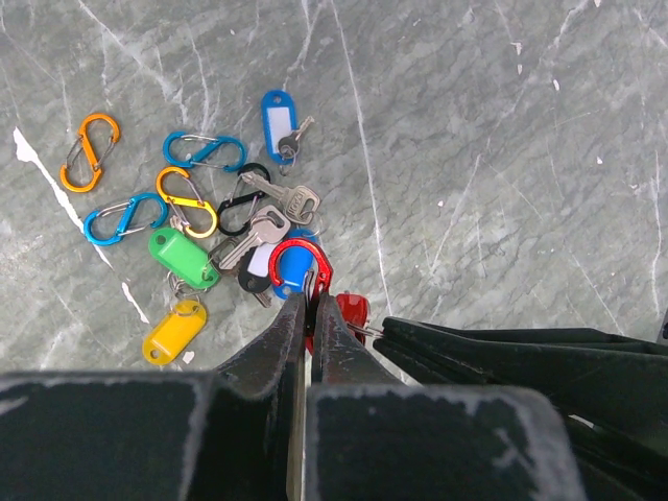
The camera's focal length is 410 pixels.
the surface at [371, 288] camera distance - 11.3 inches
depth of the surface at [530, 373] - 4.1 inches
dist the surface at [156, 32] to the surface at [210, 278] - 6.3 inches
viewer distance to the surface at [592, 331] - 5.6 inches
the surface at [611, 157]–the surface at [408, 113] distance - 6.5 inches
